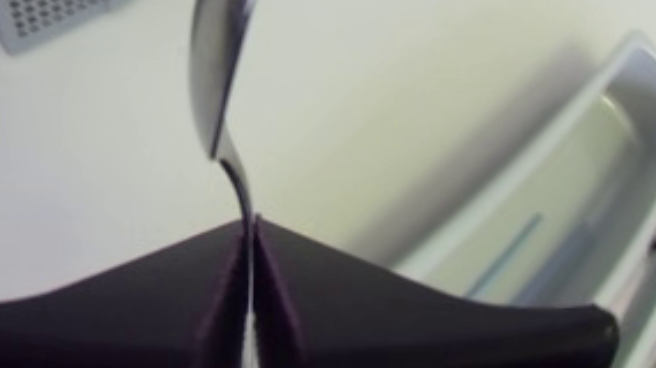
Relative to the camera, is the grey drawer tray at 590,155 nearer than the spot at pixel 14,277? no
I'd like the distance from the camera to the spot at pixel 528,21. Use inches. 14.7in
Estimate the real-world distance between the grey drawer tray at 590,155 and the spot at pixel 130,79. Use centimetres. 30.7cm
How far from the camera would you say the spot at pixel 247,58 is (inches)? 11.1in
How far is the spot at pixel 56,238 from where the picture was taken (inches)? 8.6in
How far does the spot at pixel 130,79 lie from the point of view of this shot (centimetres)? 25.6cm
